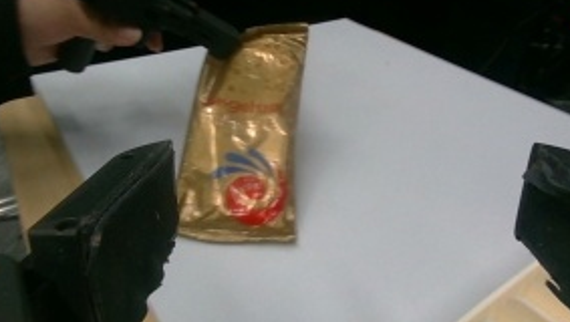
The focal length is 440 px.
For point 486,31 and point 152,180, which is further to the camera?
point 486,31

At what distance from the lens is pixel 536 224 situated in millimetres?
87

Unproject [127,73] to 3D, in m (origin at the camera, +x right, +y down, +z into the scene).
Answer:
(-0.196, -0.110, 0.553)

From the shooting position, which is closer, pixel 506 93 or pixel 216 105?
pixel 216 105

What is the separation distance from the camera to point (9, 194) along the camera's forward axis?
4.266ft

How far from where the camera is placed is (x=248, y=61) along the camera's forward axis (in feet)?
1.217

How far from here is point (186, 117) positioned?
470 millimetres

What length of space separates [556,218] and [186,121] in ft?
1.369

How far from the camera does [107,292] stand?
0.067m

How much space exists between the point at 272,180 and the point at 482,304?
17.1cm

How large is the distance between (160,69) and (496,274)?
1.484 feet

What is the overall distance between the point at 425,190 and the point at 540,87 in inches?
70.26

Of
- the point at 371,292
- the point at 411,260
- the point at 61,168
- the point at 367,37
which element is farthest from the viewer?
the point at 367,37

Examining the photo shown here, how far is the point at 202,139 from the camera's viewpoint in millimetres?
351

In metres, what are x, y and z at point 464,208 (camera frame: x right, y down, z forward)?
(0.150, 0.040, 0.362)

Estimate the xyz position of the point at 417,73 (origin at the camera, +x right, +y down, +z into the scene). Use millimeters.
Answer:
(181, -119, 585)

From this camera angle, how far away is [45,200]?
1.246ft

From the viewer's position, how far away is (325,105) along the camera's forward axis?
0.502 metres

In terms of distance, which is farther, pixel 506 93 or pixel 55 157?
pixel 506 93

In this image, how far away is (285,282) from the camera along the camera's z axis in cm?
29.6

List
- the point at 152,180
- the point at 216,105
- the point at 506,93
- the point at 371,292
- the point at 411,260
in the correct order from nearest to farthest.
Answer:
the point at 152,180, the point at 371,292, the point at 411,260, the point at 216,105, the point at 506,93

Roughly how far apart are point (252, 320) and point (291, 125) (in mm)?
153

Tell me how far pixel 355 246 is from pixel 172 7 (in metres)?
0.233
